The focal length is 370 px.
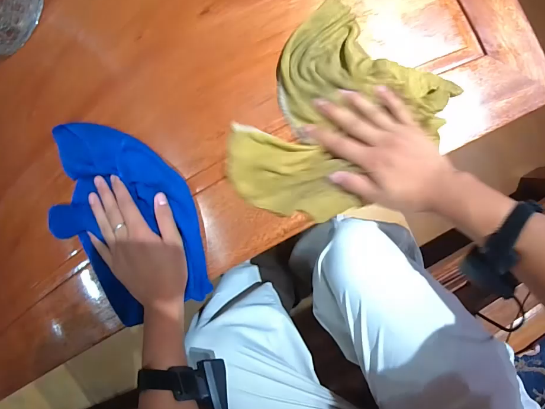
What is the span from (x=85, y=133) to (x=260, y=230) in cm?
25.7

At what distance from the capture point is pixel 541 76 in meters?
0.368

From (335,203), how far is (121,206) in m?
0.249

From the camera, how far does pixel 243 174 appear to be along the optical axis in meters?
0.407

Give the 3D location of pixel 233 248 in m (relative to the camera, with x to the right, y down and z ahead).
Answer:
(-0.047, 0.050, 0.420)

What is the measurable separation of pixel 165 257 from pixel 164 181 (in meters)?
0.085

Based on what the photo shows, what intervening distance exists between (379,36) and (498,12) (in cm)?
17.9

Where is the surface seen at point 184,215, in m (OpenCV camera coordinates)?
(-0.102, 0.012, 0.411)

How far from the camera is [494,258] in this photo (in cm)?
30.0

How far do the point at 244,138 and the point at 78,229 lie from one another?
0.807ft

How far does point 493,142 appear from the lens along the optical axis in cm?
90.6

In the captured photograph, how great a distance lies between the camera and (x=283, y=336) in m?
0.539

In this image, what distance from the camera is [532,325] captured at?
460mm

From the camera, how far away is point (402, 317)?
0.390m

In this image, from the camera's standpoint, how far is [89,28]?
410 mm

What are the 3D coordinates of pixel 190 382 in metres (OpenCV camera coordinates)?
(-0.096, 0.180, 0.344)

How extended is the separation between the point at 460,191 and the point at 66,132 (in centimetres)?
48.0

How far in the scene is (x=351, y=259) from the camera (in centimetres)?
42.9
